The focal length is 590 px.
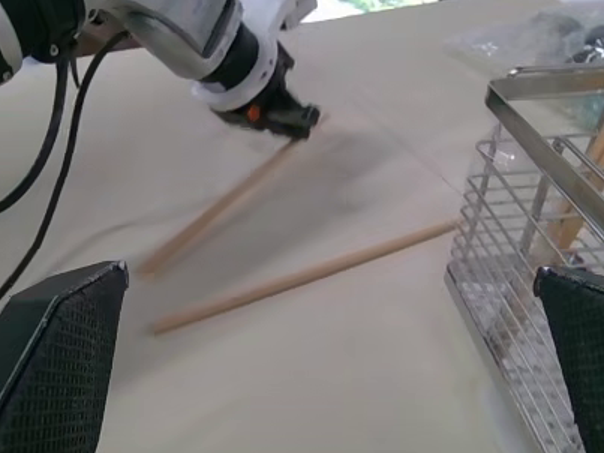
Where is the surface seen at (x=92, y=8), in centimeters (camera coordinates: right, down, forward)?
(-11.1, -11.6, 30.7)

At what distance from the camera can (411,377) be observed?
32.6 cm

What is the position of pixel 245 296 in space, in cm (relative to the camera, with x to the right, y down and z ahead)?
(-3.6, 4.4, 36.8)

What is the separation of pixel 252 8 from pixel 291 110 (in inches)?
3.29

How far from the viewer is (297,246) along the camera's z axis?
0.41 m

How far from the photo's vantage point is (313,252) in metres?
0.41

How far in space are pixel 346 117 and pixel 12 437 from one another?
524mm

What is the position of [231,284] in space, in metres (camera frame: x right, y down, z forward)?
(-0.046, 0.037, 0.379)

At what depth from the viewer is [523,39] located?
0.63 meters

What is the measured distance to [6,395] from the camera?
0.06 metres

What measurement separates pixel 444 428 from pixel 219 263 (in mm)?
176

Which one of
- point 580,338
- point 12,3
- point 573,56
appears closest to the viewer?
point 580,338

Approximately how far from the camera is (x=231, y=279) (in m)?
0.38

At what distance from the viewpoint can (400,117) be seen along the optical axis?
0.57 m

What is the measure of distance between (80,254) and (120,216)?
0.152 ft

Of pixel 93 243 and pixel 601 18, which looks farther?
pixel 601 18

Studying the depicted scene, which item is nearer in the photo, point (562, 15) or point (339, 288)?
point (339, 288)

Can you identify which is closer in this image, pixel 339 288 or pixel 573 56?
pixel 339 288

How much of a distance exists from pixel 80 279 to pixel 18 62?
9.26 inches

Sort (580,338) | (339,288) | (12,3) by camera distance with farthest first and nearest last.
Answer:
(339,288), (12,3), (580,338)

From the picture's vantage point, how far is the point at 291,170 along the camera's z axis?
0.48 metres

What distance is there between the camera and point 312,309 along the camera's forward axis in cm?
36.4

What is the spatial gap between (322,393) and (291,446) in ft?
0.12
